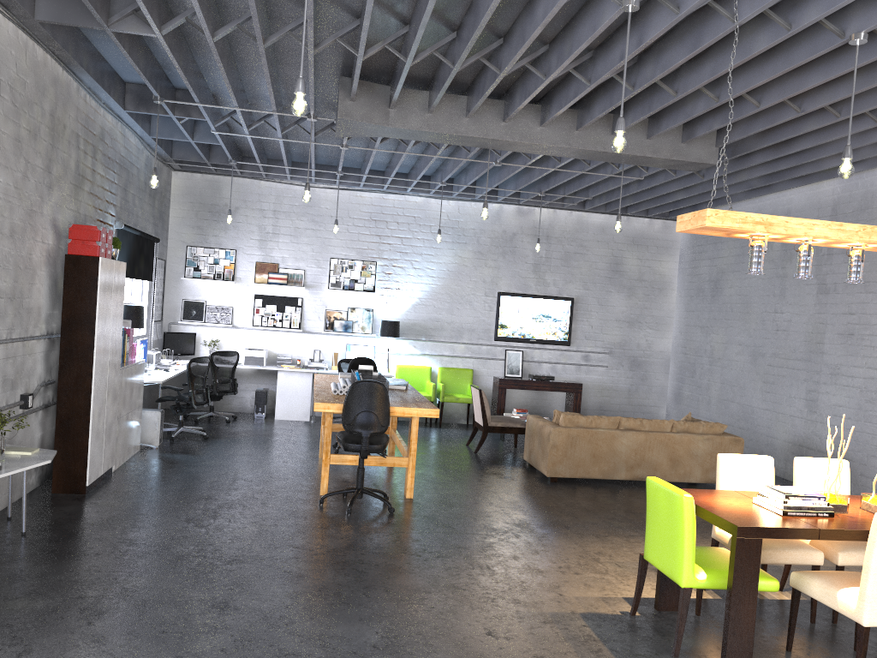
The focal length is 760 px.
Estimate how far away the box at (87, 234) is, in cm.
655.1
